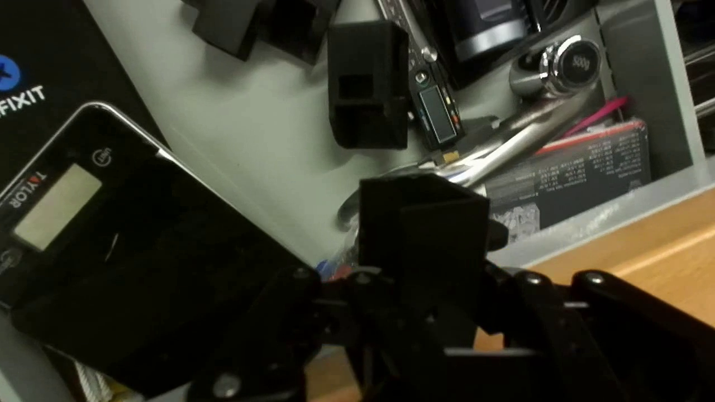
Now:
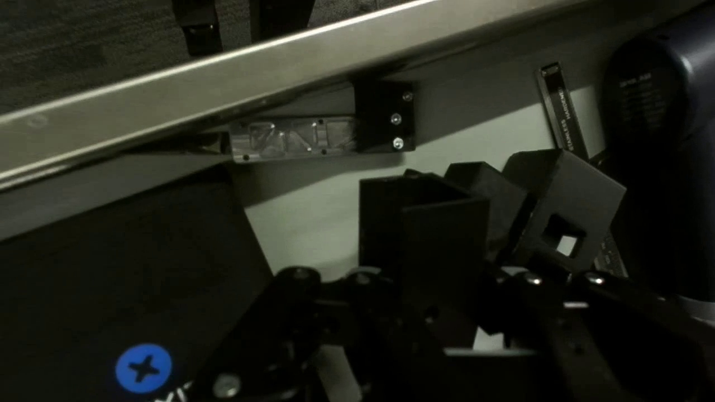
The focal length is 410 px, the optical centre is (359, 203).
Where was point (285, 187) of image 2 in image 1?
out of view
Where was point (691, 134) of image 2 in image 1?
out of view
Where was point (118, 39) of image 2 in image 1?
out of view
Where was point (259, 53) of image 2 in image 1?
out of view
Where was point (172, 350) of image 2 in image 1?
[21, 63]
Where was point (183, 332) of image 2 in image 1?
[27, 51]
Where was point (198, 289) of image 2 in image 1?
[33, 21]
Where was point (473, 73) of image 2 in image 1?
out of view
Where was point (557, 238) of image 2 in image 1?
out of view
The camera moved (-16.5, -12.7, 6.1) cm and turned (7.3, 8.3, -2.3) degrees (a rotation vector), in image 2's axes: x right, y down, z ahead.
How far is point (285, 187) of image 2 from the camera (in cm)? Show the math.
Same point in image 1: out of view, so can't triangulate
Depth by eye ≈ 21.2 cm
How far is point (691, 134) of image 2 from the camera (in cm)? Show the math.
Same point in image 1: out of view, so can't triangulate
Depth by eye ≈ 21.6 cm
